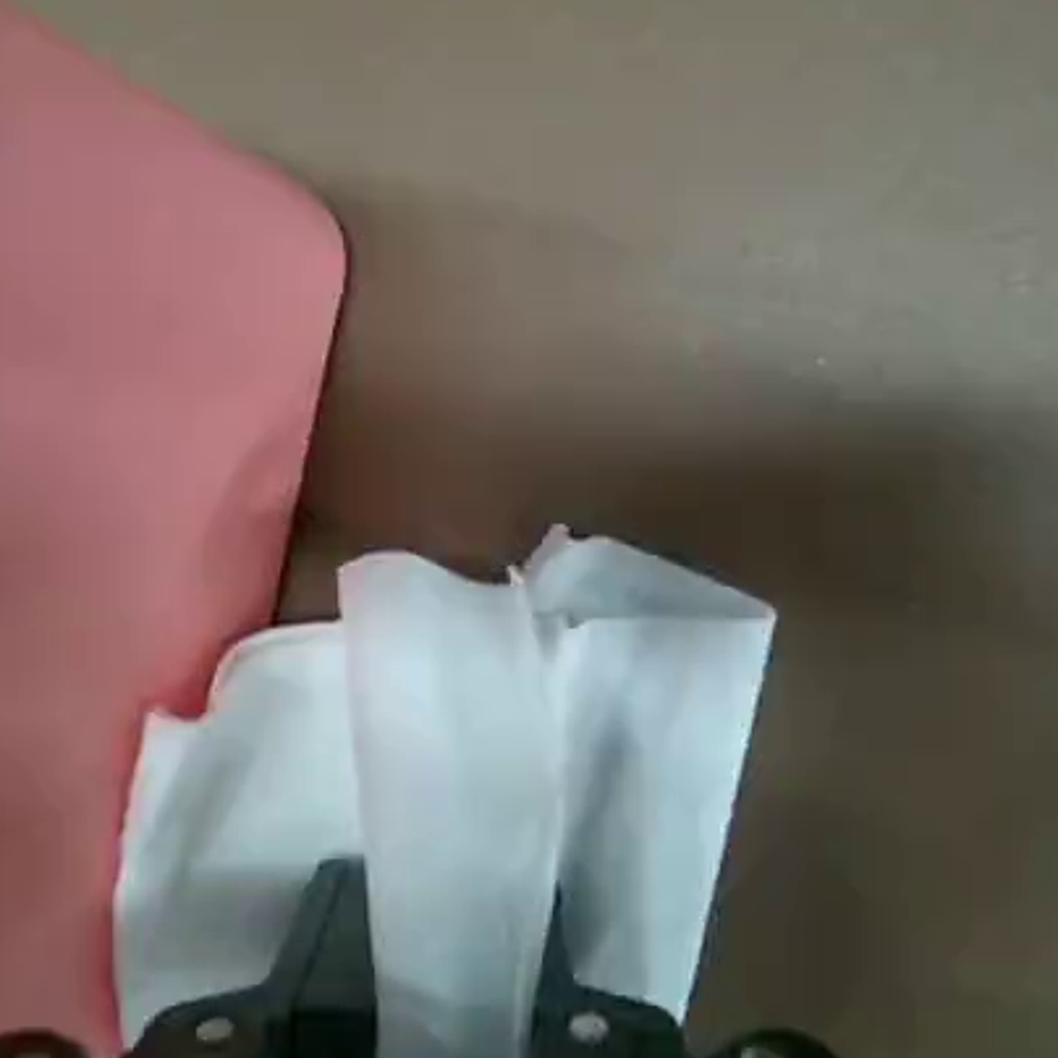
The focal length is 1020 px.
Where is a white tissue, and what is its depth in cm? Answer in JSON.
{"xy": [509, 742], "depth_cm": 14.7}
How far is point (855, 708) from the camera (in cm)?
15.3
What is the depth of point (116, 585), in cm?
12.8
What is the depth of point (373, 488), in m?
0.172
